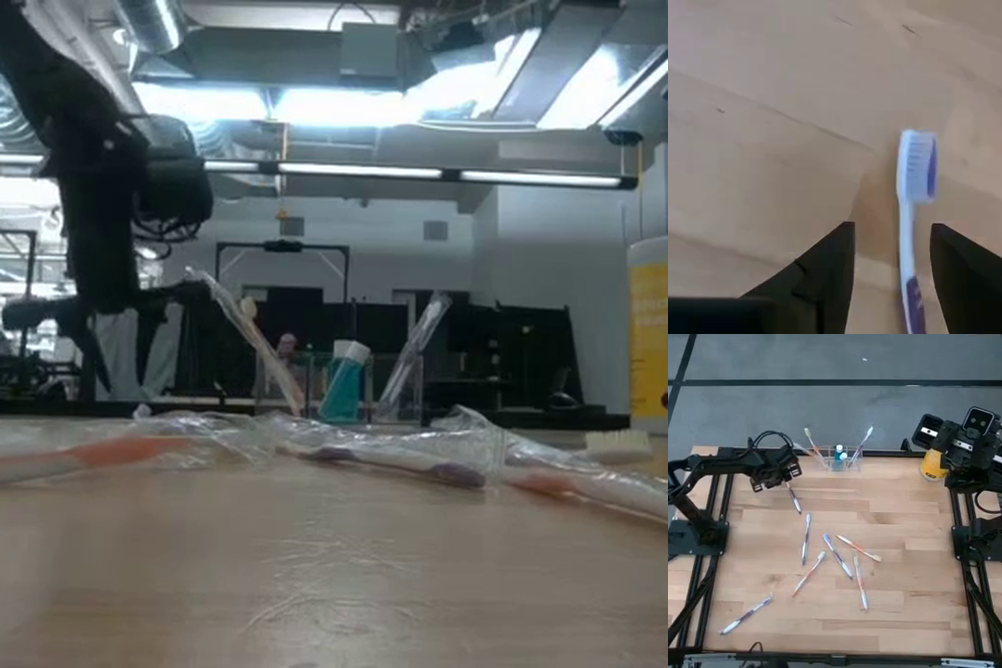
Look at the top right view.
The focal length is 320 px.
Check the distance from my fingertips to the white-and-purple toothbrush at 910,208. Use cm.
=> 3.9
